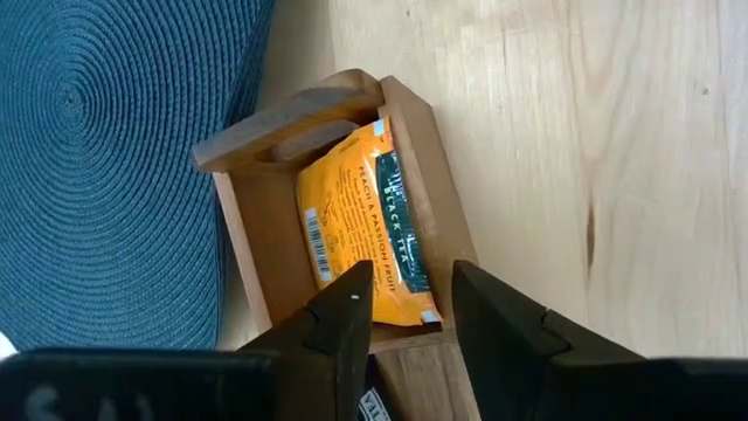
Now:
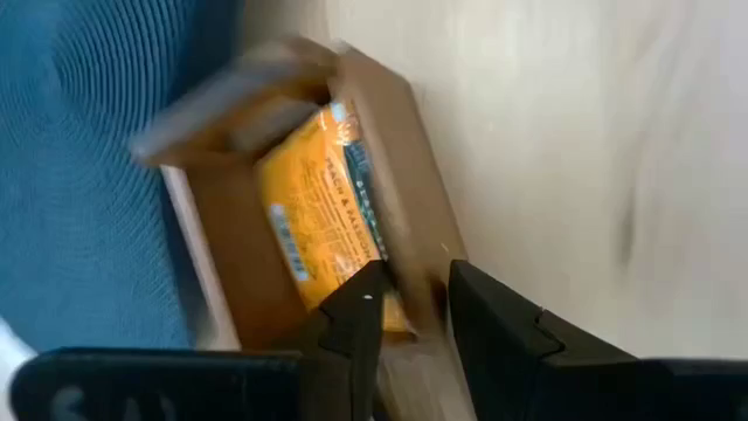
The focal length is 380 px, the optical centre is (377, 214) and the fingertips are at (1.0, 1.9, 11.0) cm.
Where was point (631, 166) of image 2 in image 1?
[592, 184]
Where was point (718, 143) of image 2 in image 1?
[657, 164]
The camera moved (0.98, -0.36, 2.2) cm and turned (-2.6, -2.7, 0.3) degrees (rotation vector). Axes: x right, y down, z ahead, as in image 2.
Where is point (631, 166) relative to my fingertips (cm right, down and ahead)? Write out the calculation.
In image 1: (592, 184)
Lens distortion: small
Without the rotation = (592, 184) rotated by (2.6, 2.7, -0.3) degrees = (617, 164)
Disparity in x = 617 - 631 = -14 px
Pixels from centre = 617 - 377 = 240 px
Depth = (focal length × move right - pixels from centre × move ahead) / disparity = (380 × 0.98 - 240 × 2.2) / (-14) = (372.4 - 528) / (-14) = -155.6 / (-14) = 11.1 cm
Right of the camera = (x - centre x) × depth / focal length = (631 - 377) × 11.1 / 380 = 7.4 cm
Down from the camera = (y - centre y) × depth / focal length = (166 - 214) × 11.1 / 380 = -1.4 cm
Offset = (right, down, depth) - fingertips = (7.4, -1.4, 11.1) - (1.0, 1.9, 11.0) = (6.4, -3.3, 0.1) cm
Between the fingers? no
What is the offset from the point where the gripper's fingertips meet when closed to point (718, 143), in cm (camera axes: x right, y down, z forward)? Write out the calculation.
In image 1: (657, 164)
Lens distortion: small
Without the rotation = (657, 164) rotated by (2.6, 2.7, -0.3) degrees = (688, 143)
Disparity in x = 688 - 718 = -30 px
Pixels from centre = 688 - 377 = 311 px
Depth = (focal length × move right - pixels from centre × move ahead) / disparity = (380 × 0.98 - 311 × 2.2) / (-30) = (372.4 - 684.2) / (-30) = -311.8 / (-30) = 10.4 cm
Right of the camera ≈ 9.5 cm
Down from the camera ≈ -2.0 cm
Offset = (right, down, depth) - fingertips = (9.5, -2.0, 10.4) - (1.0, 1.9, 11.0) = (8.5, -3.9, -0.6) cm
Between the fingers? no
